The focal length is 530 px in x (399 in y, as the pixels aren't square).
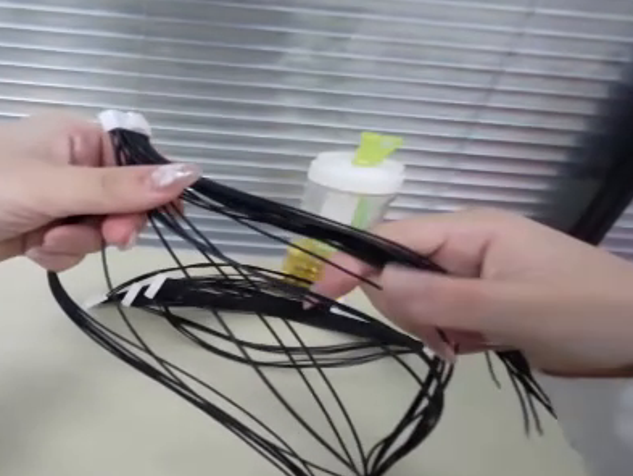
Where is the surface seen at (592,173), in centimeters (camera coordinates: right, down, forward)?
(28.5, -9.3, 69.6)

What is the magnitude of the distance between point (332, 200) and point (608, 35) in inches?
13.17

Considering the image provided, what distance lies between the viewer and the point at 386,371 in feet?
1.489

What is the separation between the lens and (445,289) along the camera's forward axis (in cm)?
17.1

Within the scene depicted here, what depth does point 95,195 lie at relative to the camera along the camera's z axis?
0.155 meters

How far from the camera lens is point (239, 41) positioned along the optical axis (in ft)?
1.702

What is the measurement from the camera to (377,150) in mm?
539

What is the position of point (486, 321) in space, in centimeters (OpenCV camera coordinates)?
(4.6, 3.3, 17.5)

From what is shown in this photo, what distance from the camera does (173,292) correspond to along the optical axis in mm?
457

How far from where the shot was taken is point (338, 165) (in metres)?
0.532

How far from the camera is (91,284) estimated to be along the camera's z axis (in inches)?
18.19

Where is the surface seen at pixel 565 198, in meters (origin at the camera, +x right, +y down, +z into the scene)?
(0.269, -0.060, 0.719)

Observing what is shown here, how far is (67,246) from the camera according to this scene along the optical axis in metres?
0.168
